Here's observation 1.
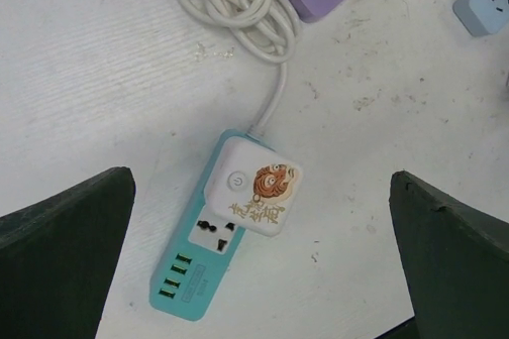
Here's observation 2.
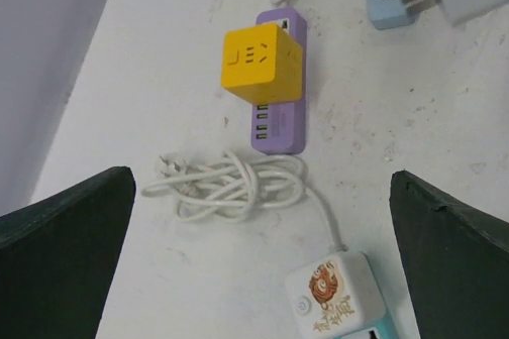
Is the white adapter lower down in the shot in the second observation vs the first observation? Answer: Yes.
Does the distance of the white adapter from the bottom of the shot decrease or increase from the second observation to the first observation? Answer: Increase.
